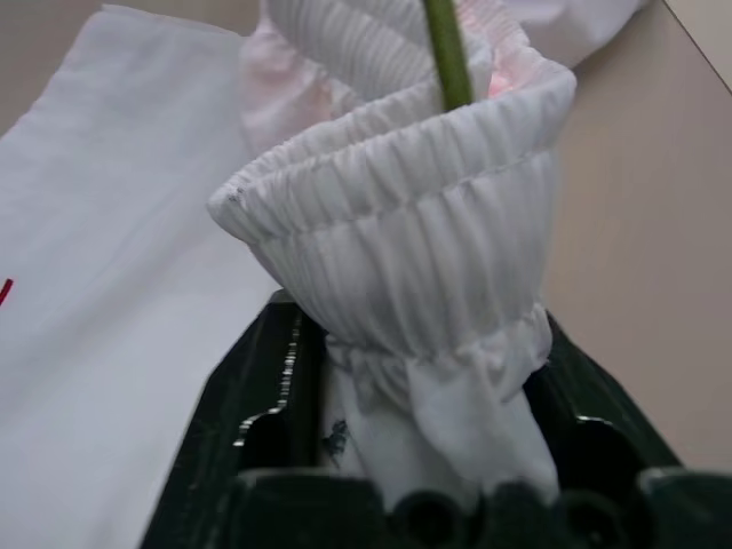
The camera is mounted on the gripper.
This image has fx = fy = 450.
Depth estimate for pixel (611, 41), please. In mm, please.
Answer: 215mm
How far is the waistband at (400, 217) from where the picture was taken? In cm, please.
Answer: 5.6cm
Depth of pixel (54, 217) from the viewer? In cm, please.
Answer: 20.0cm
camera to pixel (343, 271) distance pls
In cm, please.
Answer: 5.9cm
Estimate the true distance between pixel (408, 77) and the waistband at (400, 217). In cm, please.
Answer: 3.9cm
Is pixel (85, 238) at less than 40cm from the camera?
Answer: Yes
